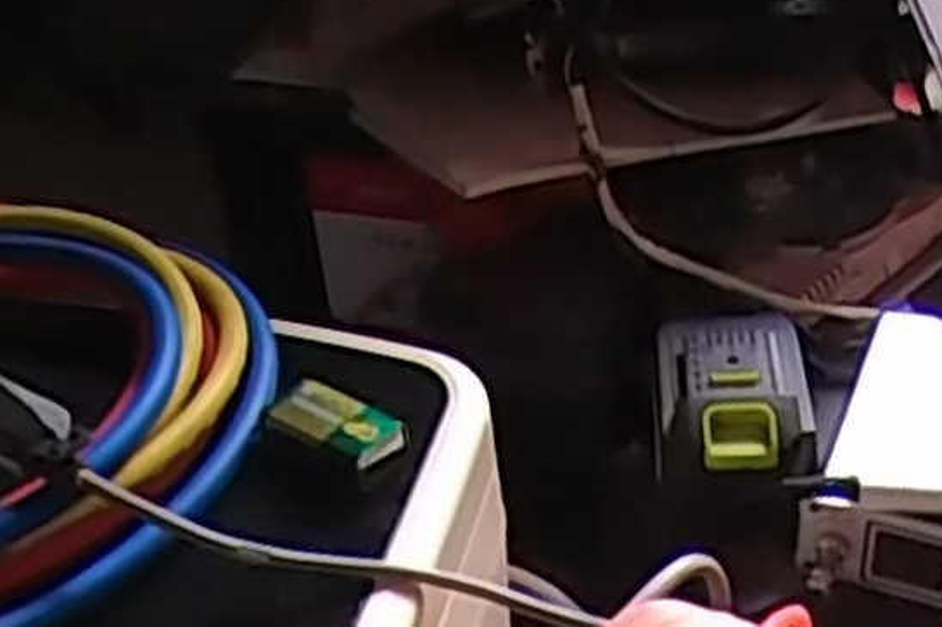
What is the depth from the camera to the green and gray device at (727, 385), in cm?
69.6
